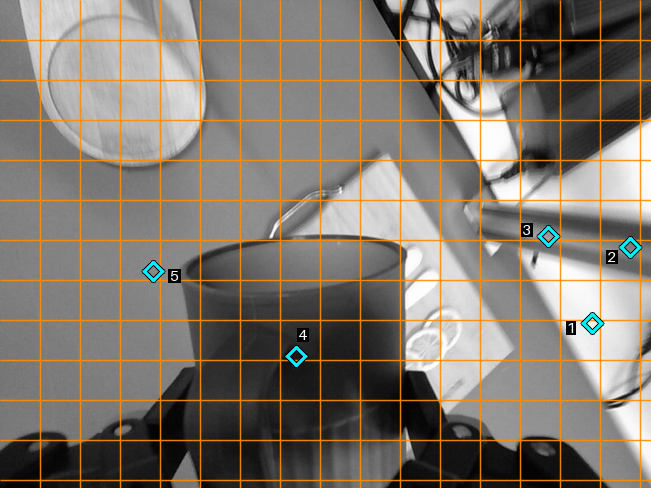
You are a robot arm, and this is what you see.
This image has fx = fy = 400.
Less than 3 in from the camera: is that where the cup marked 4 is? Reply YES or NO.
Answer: NO
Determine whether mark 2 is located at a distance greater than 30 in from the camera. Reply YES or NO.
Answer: NO
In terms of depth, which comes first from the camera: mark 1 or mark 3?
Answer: Of mark 1 and mark 3, the camera is closer to mark 3.
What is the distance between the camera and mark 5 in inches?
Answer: Looking through the camera, mark 5 is about 15.5 in away.
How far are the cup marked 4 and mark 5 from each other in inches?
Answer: As the crow flies, the cup marked 4 to mark 5 is 13.0 in.
